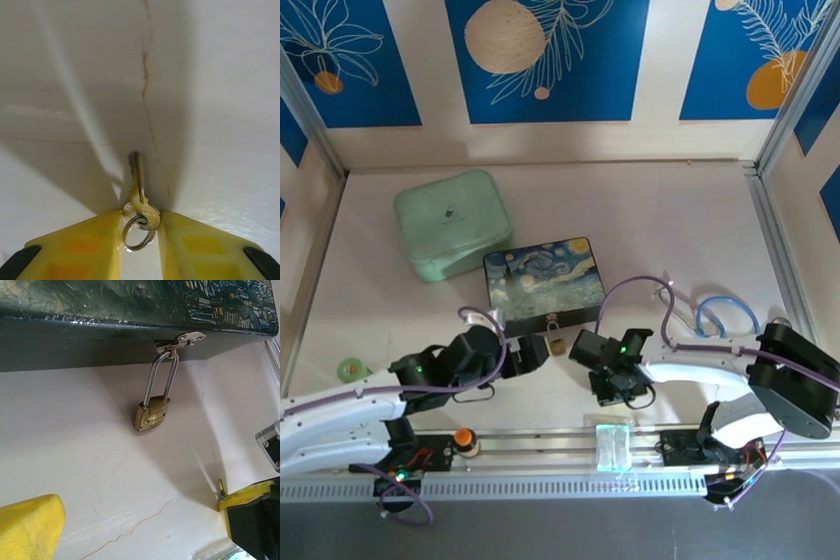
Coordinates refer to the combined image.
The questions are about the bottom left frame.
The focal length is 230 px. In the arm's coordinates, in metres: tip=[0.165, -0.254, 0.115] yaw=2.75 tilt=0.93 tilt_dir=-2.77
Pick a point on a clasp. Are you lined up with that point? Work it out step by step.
Clasp: pixel (179, 339)
Spot straight below the gripper: (80, 482)
Offset right in the image: about 0.027 m
Offset up in the image: about 0.090 m
Image right, in the arm's axes = (cos(yaw), sin(yaw)) = (cos(2.75), sin(2.75)) = (-0.924, 0.382)
Image up, in the arm's axes = (-sin(yaw), cos(yaw)) = (-0.382, -0.924)
Move = offset right * image right + offset up * image up = 0.027 * (-0.924, 0.382) + 0.090 * (-0.382, -0.924) = (-0.059, -0.073) m
Goal = tip + move = (0.165, -0.254) + (-0.059, -0.073) = (0.106, -0.327) m
Distance to move = sqrt((-0.059)^2 + (-0.073)^2) = 0.094 m
Lined up (within 0.02 m)? 0.094 >= 0.02, so no
